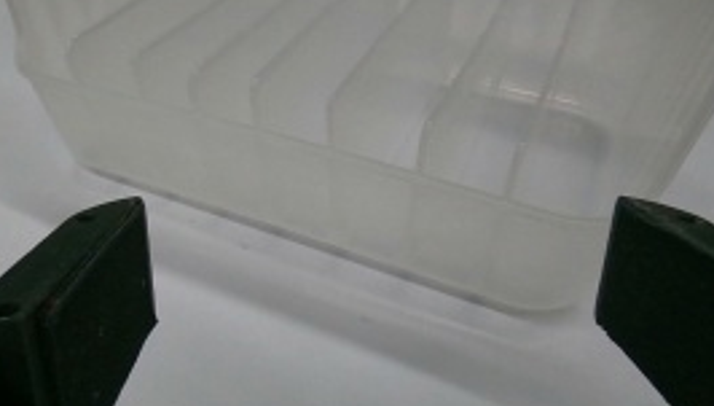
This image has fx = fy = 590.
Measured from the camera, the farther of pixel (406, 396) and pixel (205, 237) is pixel (205, 237).
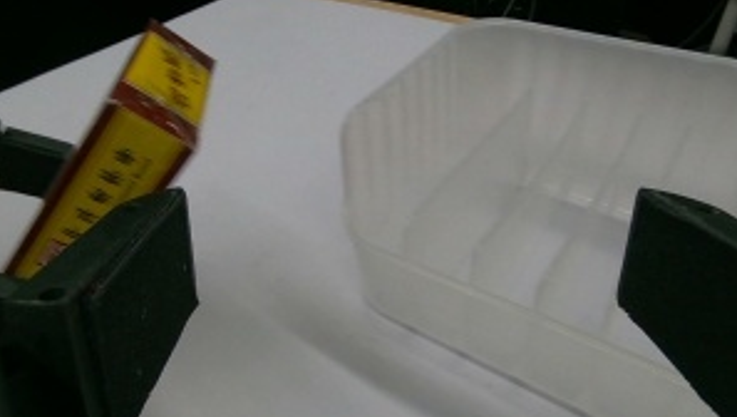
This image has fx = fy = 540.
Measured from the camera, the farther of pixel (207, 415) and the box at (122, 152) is pixel (207, 415).
